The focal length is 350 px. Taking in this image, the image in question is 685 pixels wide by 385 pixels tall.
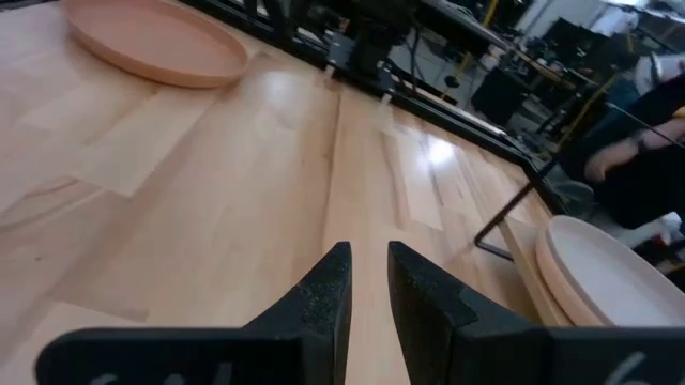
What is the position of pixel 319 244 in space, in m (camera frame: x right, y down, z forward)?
(-0.018, 0.040, 0.279)

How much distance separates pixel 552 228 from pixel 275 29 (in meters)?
0.47

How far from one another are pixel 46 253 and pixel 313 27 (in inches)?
23.19

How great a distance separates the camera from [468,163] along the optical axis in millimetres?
568

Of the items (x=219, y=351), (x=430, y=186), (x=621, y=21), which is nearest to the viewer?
(x=219, y=351)

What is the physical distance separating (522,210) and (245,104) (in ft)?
1.39

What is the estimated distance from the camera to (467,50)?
1.03 metres

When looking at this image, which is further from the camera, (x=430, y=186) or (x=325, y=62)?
(x=325, y=62)

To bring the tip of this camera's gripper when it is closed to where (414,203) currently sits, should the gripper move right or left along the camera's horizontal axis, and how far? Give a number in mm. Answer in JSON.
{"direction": "right", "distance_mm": 72}

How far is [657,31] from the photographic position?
3025 mm

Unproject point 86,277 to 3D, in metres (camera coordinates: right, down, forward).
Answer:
(-0.136, 0.044, 0.183)

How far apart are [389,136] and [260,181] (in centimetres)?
25.1

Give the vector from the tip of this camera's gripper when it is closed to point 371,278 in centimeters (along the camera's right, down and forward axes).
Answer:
(1.4, 4.9, 16.8)

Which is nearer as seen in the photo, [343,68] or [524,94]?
[343,68]

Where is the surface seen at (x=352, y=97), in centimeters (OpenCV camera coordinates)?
(1.8, -15.3, 55.0)

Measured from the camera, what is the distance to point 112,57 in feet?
1.06

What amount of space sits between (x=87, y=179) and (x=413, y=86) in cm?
56.6

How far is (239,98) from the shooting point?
39.1 cm

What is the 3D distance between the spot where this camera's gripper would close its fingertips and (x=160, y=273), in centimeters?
15.2

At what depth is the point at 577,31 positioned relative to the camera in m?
3.69

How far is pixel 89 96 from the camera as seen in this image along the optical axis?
28.5cm

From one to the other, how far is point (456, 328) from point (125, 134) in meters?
0.29

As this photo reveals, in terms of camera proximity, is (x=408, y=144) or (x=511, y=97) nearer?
(x=408, y=144)

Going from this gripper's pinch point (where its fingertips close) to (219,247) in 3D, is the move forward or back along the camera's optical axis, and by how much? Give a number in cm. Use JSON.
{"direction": "forward", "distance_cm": 12.5}

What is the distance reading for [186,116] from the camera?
324mm

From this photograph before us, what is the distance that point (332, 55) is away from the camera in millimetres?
580

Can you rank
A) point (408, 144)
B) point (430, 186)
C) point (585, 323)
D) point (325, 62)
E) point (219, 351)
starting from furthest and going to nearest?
point (325, 62) → point (408, 144) → point (430, 186) → point (585, 323) → point (219, 351)
